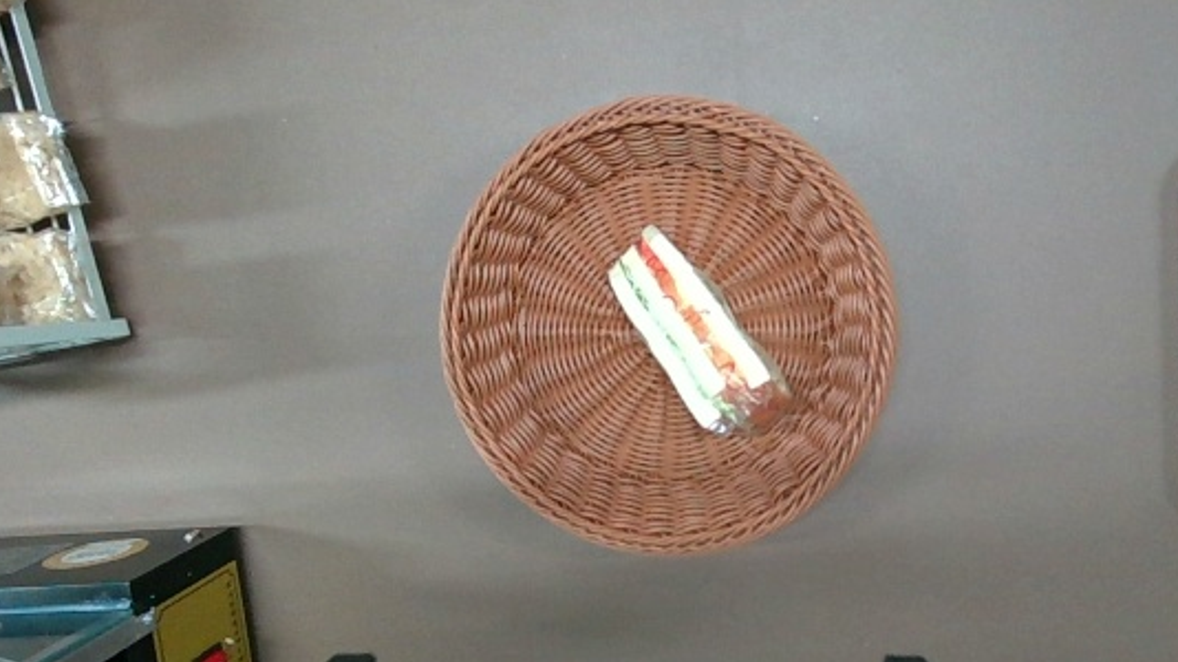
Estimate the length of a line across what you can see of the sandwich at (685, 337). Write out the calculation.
Actual size ~ 5.2 cm
Edges: (658, 359), (726, 306)
Size in the image = sqrt((726 - 658)**2 + (359 - 306)**2) = 86 px
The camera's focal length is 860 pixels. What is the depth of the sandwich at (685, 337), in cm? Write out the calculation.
Depth = focal length * actual size / size in the image = 860 * 5.2 / 86 = 52.0 cm
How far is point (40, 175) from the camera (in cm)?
56.4
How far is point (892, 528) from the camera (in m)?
0.62
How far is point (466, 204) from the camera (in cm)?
59.4
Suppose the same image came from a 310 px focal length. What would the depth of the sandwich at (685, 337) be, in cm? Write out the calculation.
Depth = focal length * actual size / size in the image = 310 * 5.2 / 86 = 18.7 cm
